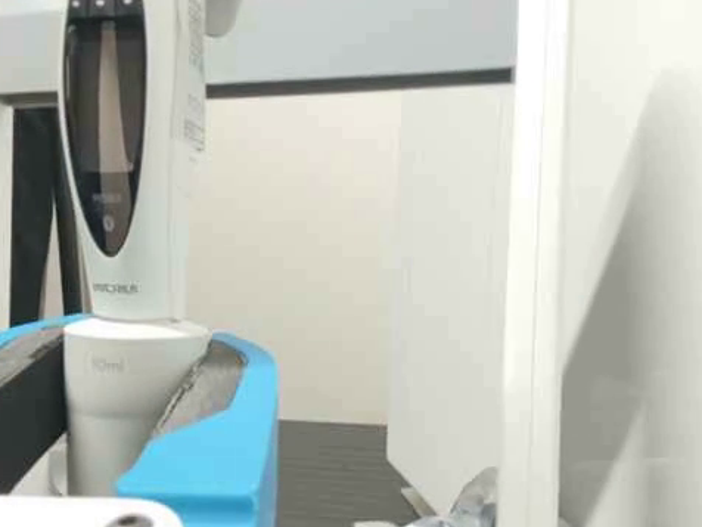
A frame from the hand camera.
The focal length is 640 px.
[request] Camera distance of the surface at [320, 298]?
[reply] Roughly 43.2 inches.
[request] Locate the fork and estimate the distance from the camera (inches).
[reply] I don't see the fork anywhere in the frame.
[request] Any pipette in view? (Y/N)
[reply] Y.
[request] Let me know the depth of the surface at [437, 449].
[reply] Roughly 18.9 inches from the viewpoint.
